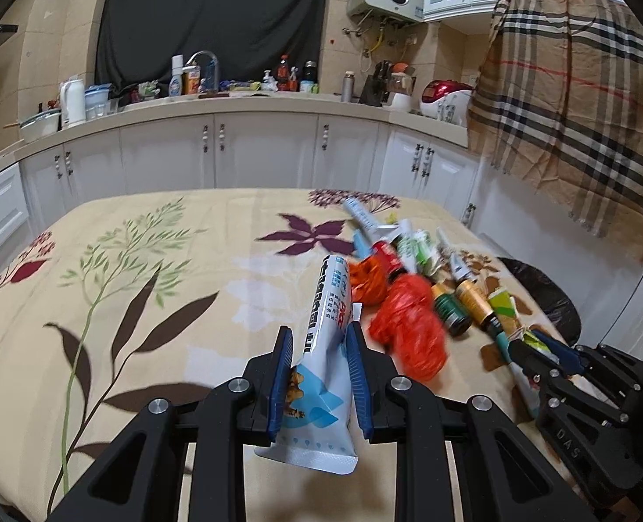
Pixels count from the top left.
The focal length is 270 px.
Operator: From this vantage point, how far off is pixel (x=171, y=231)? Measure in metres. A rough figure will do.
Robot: 0.32 m
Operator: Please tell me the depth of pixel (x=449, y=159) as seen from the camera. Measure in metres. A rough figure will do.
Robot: 0.81 m
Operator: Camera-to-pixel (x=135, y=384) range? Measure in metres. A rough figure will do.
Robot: 0.14 m
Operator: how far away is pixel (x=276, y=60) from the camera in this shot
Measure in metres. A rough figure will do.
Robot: 1.29 m
